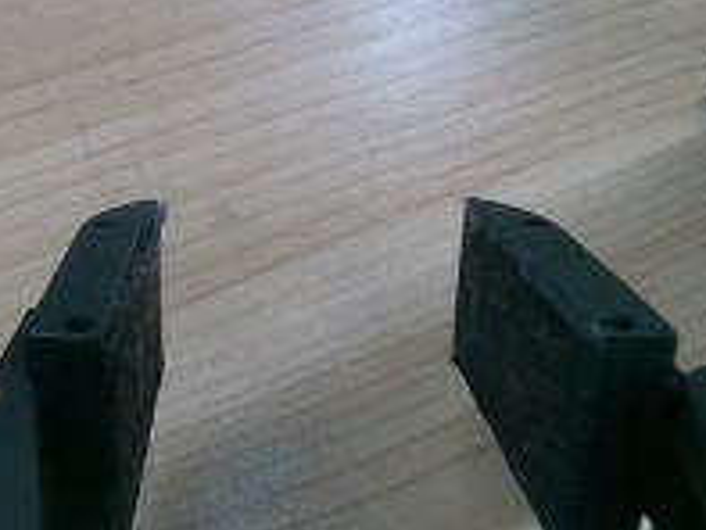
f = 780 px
Please tell me the depth of the spot at pixel (130, 159) as seen from the camera.
(A) 16.3 centimetres (B) 8.5 centimetres (C) 4.4 centimetres
A
Give me the range from the camera to the spot at pixel (464, 184).
(A) 64.8 centimetres (B) 16.7 centimetres (C) 127.8 centimetres (D) 32.9 centimetres
B
Tell me the distance from the viewpoint to the spot at pixel (98, 402).
(A) 7.1 centimetres (B) 11.2 centimetres (C) 17.9 centimetres
A
Please compute the straight-line distance between the spot at pixel (84, 59) and the spot at pixel (98, 402).
(A) 27.9 centimetres (B) 13.6 centimetres
B
From the spot at pixel (492, 506), how far is the spot at pixel (646, 166)?
(A) 4.1 centimetres (B) 8.6 centimetres
B
Tell me: the spot at pixel (84, 59) or the spot at pixel (492, 506), which is nearer the camera?
(A) the spot at pixel (492, 506) (B) the spot at pixel (84, 59)
A
